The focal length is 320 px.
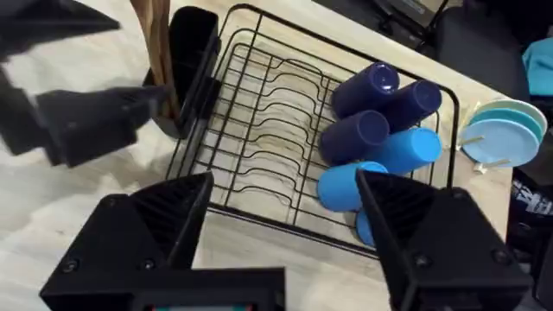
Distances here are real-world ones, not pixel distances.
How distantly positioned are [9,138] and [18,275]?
0.288 metres

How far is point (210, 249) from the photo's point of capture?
1.552ft

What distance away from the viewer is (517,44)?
1596mm

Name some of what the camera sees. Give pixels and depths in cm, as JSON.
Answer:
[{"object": "rack", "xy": [269, 164], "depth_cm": 53.1}]

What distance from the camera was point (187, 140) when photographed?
1.638 ft

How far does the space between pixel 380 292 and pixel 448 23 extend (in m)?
1.426

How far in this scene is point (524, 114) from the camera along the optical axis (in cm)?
58.2

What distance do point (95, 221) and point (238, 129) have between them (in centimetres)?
39.2

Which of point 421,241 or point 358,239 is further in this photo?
point 358,239

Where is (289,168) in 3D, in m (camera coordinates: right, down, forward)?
(0.017, 0.029, 0.540)

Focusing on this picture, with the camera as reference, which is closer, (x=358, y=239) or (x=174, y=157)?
(x=174, y=157)

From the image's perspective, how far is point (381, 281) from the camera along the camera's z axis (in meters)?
0.537

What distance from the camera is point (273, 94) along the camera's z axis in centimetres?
56.3

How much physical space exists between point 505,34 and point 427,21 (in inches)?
18.96

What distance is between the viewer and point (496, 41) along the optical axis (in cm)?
155.5

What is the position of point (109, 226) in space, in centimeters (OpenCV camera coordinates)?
(-7.6, 3.4, 14.1)

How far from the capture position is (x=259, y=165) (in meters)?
0.525

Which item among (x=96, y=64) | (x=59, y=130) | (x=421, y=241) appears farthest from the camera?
(x=96, y=64)
